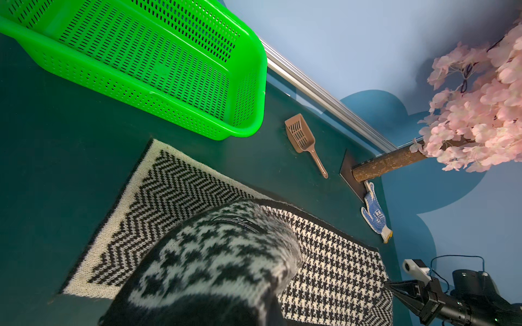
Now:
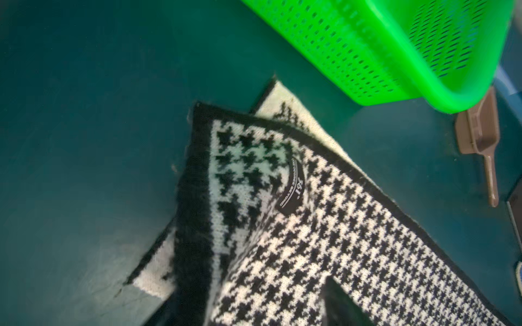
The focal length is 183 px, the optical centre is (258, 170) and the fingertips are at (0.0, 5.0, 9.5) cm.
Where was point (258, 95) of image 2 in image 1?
[143, 150]
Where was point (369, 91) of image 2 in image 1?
[213, 133]
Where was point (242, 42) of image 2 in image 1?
[124, 121]
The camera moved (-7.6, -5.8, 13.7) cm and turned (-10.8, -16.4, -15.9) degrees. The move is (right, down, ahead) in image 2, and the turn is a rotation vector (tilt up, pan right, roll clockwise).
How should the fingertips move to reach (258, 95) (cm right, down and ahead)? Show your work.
Match in image 1: (143, 150)
Lens distortion: small
Without the rotation = (143, 150) rotated by (10.8, 16.4, 15.9) degrees = (215, 97)
Parallax in x = 215 - 258 = -43 px
Pixels from centre = 215 - 258 = -43 px
Depth = (focal length · move right - pixels from centre · move ahead) / parallax = (183 · (-7.6) - (-43) · 13.7) / (-43) = (-1390.8 - (-589.1)) / (-43) = -801.7 / (-43) = 18.6 cm
Right of the camera ≈ -0.1 cm
Down from the camera ≈ -7.1 cm
From the fingertips = (right, down, depth) - fingertips = (-0.1, -7.1, 18.6) - (0.0, 5.0, 9.5) = (-0.1, -12.1, 9.1) cm
If I closed now, would that point be between the fingertips? no
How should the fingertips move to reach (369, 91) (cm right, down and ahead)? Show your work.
Match in image 1: (213, 133)
Lens distortion: small
Without the rotation = (213, 133) rotated by (10.8, 16.4, 15.9) degrees = (282, 92)
Parallax in x = 282 - 369 = -87 px
Pixels from centre = 282 - 258 = 24 px
Depth = (focal length · move right - pixels from centre · move ahead) / parallax = (183 · (-7.6) - 24 · 13.7) / (-87) = (-1390.8 - 328.8) / (-87) = -1719.6 / (-87) = 19.8 cm
Right of the camera ≈ 12.1 cm
Down from the camera ≈ -8.0 cm
From the fingertips = (right, down, depth) - fingertips = (12.1, -8.0, 19.8) - (0.0, 5.0, 9.5) = (12.1, -13.0, 10.3) cm
If I closed now, would that point be between the fingertips? no
